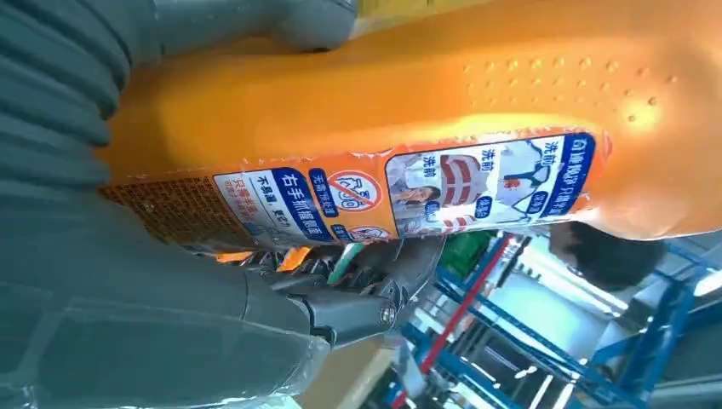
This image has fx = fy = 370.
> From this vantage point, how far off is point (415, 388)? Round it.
109 centimetres
